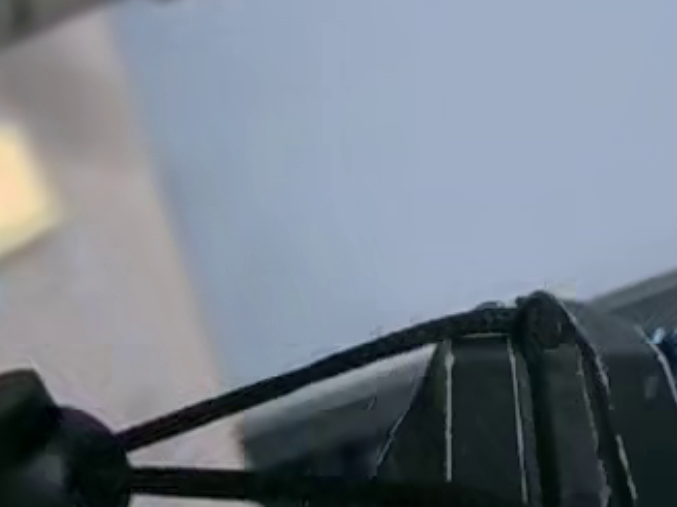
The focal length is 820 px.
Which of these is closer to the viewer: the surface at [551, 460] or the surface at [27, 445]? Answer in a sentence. The surface at [551, 460] is in front.
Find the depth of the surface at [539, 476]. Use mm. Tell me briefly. Somewhere near 66 mm.
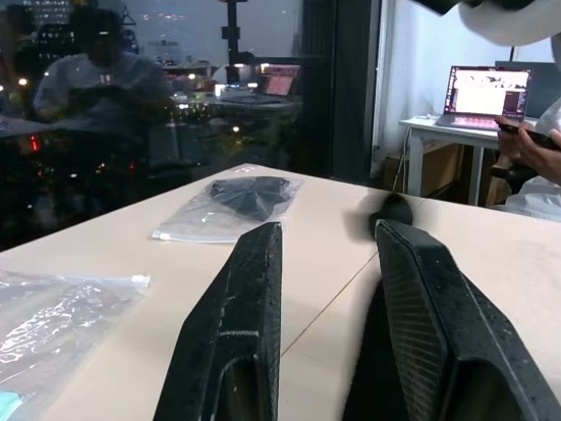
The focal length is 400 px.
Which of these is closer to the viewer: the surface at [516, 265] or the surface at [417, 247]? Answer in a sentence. The surface at [417, 247] is in front.
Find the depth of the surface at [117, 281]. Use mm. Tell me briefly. Somewhere near 452 mm.
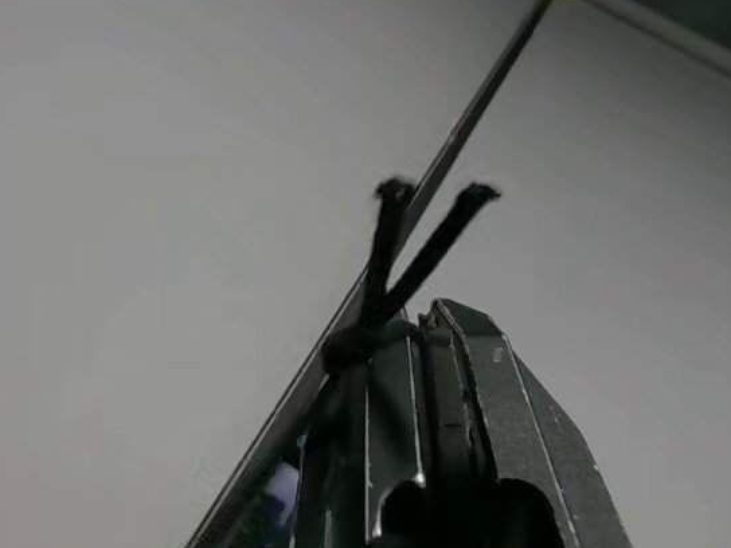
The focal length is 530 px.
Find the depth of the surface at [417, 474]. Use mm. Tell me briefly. Somewhere near 64 mm.
